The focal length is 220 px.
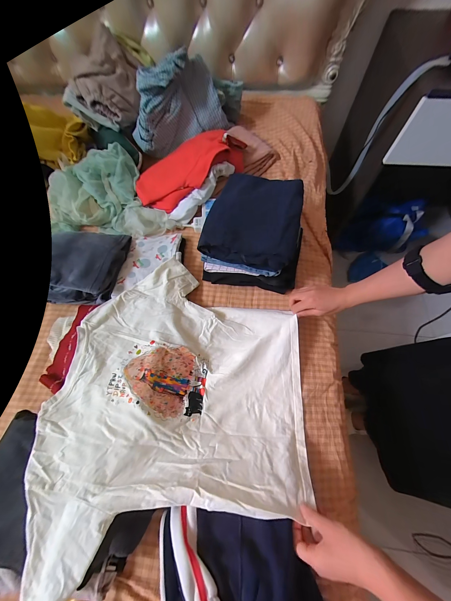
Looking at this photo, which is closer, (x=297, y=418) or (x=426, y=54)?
(x=297, y=418)

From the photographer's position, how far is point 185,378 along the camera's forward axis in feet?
1.567

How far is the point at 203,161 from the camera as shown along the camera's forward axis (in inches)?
24.91

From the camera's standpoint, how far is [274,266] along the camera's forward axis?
0.489 m

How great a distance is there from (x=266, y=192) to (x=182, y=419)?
55.2 centimetres

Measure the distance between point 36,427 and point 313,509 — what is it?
19.38 inches

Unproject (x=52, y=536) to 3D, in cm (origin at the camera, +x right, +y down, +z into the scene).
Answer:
(-26.4, 36.0, 33.3)

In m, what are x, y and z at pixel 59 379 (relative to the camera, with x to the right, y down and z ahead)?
(-0.356, 0.170, 0.469)

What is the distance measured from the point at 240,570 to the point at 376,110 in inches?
70.80

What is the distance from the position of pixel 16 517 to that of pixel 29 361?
30.2cm

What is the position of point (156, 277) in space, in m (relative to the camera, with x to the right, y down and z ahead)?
(-0.179, -0.059, 0.563)

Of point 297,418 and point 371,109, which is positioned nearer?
point 297,418

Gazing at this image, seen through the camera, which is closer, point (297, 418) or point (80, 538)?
point (80, 538)

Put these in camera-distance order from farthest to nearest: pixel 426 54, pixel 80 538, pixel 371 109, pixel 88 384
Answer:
pixel 371 109 → pixel 426 54 → pixel 88 384 → pixel 80 538

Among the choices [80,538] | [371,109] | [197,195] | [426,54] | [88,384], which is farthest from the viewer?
[371,109]

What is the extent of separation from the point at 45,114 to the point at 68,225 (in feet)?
1.296

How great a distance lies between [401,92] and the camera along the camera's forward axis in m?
0.660

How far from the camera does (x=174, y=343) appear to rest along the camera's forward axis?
49.6 centimetres

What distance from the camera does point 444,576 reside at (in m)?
0.784

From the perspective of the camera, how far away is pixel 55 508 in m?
0.348

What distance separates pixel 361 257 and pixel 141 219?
3.994ft

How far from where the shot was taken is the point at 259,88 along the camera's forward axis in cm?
89.8

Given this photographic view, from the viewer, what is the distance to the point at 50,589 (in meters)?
0.300
